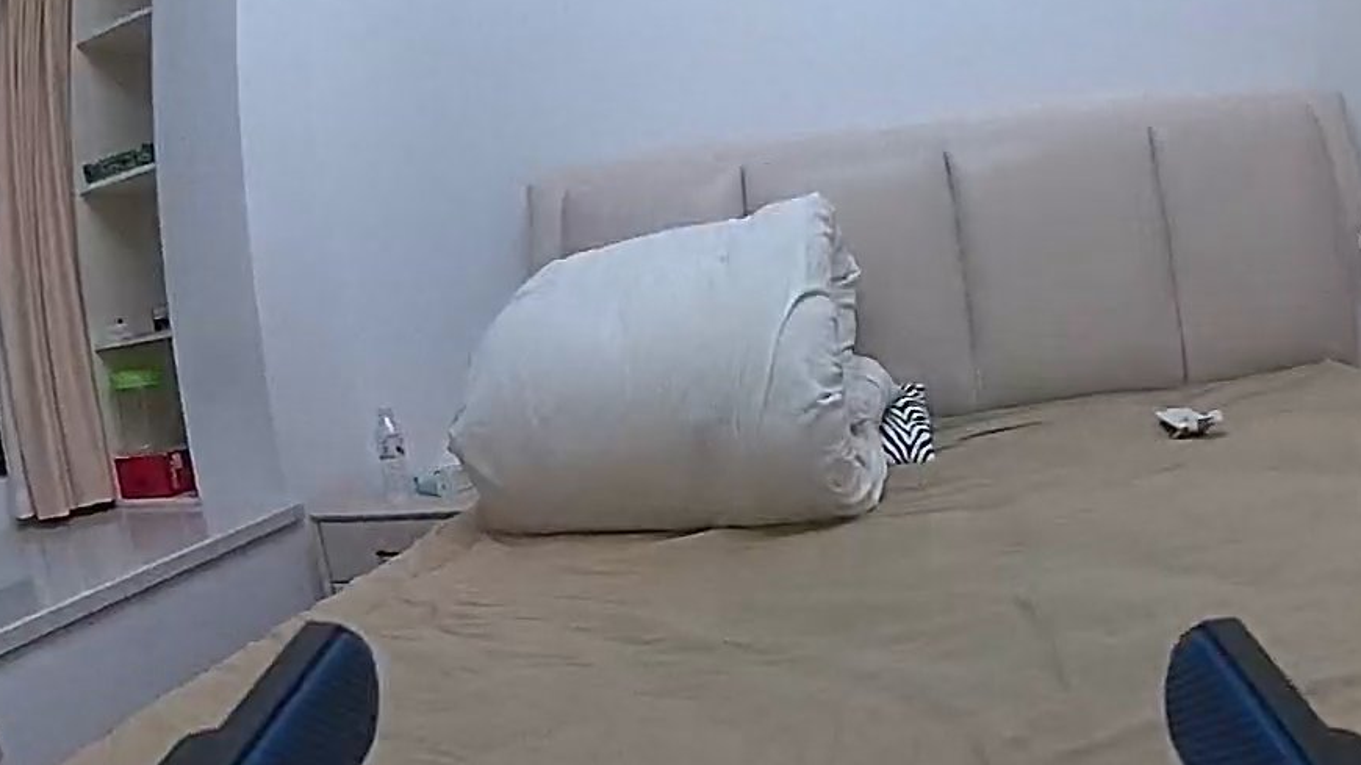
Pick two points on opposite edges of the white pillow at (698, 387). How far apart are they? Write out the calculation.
True span ≈ 61.5 cm
Endpoints: (454, 447), (852, 350)
Span in pixels = √((852 - 454)² + (447 - 350)²) = 410 px
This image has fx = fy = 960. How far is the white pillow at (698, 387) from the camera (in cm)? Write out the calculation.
Depth = focal length · true span / span in pixels = 960 · 61.5 / 410 = 144.0 cm
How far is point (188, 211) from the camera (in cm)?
192.7
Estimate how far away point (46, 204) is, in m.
1.892
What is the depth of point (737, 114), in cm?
210.7
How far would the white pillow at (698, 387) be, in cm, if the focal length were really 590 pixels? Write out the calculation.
Depth = focal length · true span / span in pixels = 590 · 61.5 / 410 = 88.5 cm
